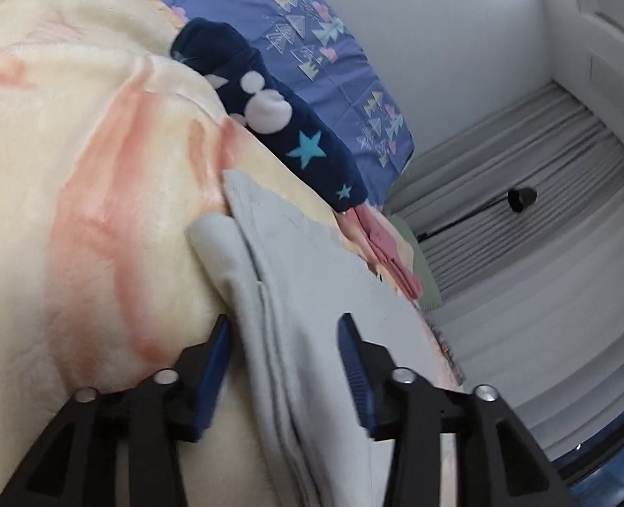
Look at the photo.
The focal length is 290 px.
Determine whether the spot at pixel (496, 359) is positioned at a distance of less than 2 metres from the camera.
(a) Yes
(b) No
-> (a) Yes
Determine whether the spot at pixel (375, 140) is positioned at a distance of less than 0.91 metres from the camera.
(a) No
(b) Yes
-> (a) No
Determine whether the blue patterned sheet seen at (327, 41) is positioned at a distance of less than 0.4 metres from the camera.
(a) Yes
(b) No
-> (b) No
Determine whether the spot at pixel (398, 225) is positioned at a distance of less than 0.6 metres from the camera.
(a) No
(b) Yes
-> (a) No
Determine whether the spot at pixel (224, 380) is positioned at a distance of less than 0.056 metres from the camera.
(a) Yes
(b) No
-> (b) No
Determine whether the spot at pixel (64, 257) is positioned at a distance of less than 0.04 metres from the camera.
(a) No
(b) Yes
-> (a) No
